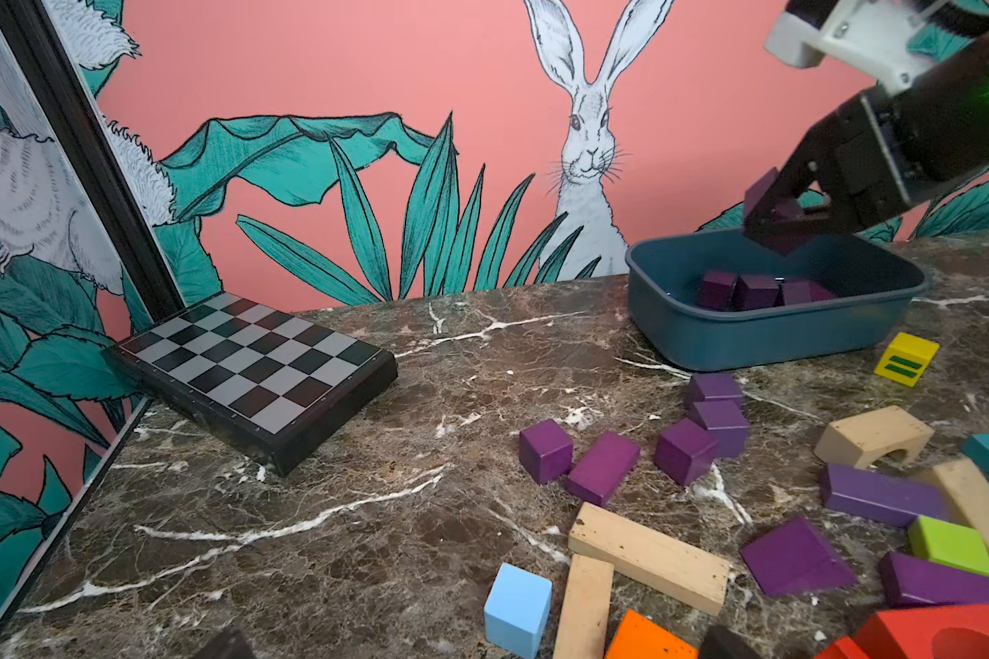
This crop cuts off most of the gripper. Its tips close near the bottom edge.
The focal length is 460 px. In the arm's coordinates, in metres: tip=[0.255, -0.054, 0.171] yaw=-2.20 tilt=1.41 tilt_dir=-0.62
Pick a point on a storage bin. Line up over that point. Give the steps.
Storage bin: at (768, 334)
Going straight down, the gripper lands: below the picture
Gap right in the picture ≈ 0.250 m
Gap up in the picture ≈ 0.297 m
Picture right, in the arm's axes = (cos(yaw), sin(yaw)) = (cos(-2.20), sin(-2.20)) = (-0.589, -0.808)
Picture up, in the arm's axes = (-sin(yaw), cos(yaw)) = (0.808, -0.589)
Move = gap right * picture right + gap up * picture up = 0.250 * (-0.589, -0.808) + 0.297 * (0.808, -0.589) = (0.093, -0.377) m
Target = tip + move = (0.255, -0.054) + (0.093, -0.377) = (0.348, -0.431) m
Length of the move = sqrt(0.093^2 + (-0.377)^2) = 0.388 m
Already lined up (within 0.02 m)? 0.388 >= 0.02, so no
